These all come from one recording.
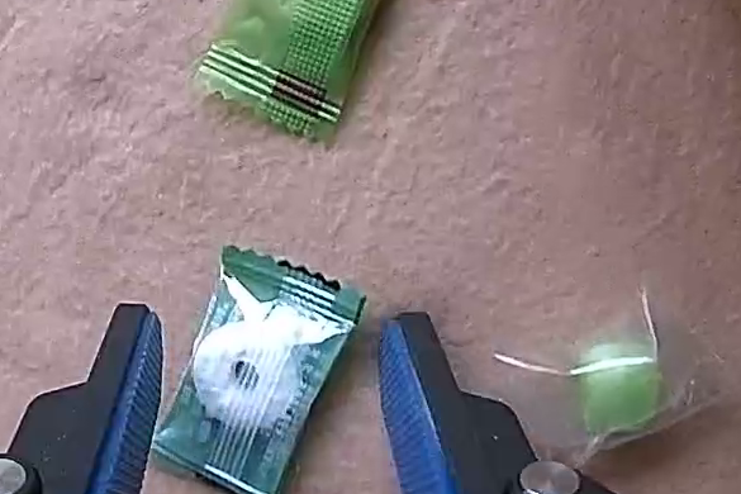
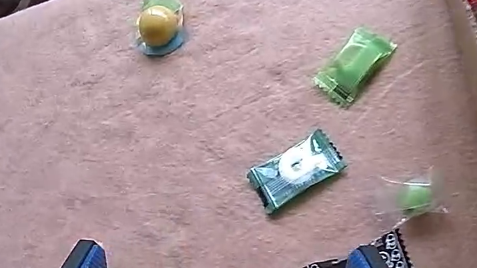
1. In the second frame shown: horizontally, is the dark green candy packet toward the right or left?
right
